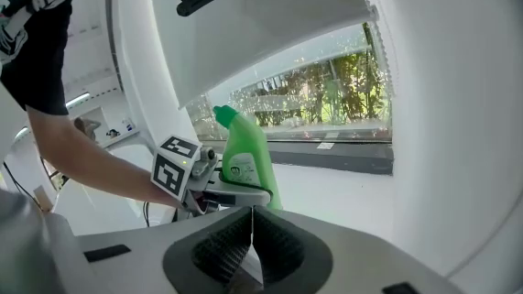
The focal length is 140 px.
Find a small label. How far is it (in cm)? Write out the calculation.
Position in the image: (242, 165)
Edges: (230, 169), (256, 169)
Size in pixels = 256 - 230 = 26 px
Physical size ≈ 4.1 cm
Depth = focal length × physical size / size in pixels = 140 × 4.1 / 26 = 22.1 cm
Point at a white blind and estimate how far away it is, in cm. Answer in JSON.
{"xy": [262, 25], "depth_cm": 22.2}
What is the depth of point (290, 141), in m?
0.504
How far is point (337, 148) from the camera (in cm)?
34.8
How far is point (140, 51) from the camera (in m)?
0.547
